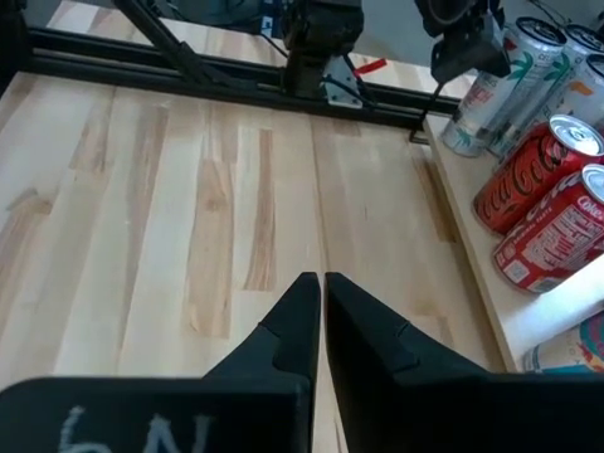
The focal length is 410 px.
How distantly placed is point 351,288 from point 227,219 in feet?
1.15

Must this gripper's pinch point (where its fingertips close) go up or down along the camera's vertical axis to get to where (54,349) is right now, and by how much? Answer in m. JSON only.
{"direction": "down", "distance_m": 0.079}

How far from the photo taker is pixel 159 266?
1.247 feet

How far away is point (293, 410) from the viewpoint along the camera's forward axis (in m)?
0.04

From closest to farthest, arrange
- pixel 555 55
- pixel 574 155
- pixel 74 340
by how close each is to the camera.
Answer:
pixel 74 340, pixel 574 155, pixel 555 55

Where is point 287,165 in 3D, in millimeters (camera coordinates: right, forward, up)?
(-18, 503, 75)

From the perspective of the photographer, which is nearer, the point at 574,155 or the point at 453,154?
the point at 574,155

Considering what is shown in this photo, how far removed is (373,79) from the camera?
26.44 inches

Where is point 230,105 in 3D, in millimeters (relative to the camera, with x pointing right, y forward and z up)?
(-96, 549, 164)

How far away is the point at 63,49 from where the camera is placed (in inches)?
20.46

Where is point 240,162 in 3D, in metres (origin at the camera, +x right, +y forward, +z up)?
(-0.073, 0.488, 0.076)

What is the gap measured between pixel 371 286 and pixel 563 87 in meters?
0.28

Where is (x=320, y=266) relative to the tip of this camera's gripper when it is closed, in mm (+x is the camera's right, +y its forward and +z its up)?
(12, 316, -23)

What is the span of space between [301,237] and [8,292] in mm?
272

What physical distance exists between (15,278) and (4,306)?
0.03 metres

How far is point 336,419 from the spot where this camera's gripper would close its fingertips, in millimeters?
268

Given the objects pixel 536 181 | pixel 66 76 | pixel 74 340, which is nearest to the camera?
pixel 74 340

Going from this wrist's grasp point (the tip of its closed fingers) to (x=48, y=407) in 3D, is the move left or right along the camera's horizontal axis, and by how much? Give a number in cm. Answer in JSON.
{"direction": "left", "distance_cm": 2.8}

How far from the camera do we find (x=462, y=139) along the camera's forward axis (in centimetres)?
50.7

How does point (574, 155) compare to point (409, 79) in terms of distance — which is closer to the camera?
point (574, 155)

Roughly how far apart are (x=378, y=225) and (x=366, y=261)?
0.181 ft

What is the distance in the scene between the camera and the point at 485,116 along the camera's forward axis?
47.5 cm

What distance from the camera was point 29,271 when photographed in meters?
0.35

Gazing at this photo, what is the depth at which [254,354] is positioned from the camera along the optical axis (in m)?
0.06

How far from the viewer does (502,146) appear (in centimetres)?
52.5

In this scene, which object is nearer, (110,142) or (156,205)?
(156,205)

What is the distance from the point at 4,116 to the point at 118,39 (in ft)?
0.68
